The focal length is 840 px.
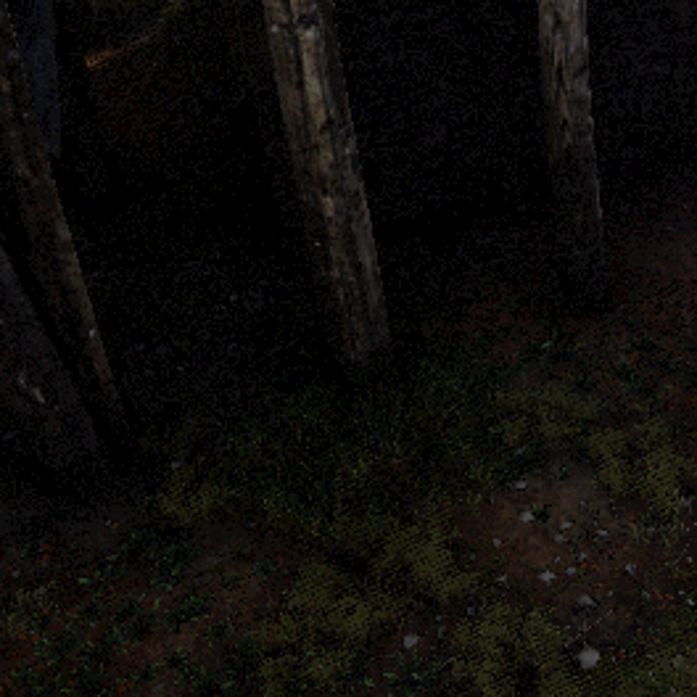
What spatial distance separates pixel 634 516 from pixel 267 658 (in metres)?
2.66

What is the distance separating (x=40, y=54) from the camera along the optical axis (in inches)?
303

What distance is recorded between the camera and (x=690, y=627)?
212 inches

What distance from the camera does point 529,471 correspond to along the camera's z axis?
275 inches

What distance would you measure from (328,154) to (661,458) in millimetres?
3682

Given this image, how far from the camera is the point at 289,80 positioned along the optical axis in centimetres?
680

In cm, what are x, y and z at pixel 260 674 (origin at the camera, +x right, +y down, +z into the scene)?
(-45, 191, 597)

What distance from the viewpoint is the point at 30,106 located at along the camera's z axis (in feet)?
22.4

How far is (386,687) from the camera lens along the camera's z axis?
19.0ft

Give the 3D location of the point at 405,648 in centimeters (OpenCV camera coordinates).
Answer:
(44, 183, 596)

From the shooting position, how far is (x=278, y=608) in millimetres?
6471

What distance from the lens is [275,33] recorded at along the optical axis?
6645 millimetres

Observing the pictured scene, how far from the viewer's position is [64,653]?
647 cm

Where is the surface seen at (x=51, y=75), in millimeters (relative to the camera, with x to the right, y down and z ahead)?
(-2494, -2403, 7614)
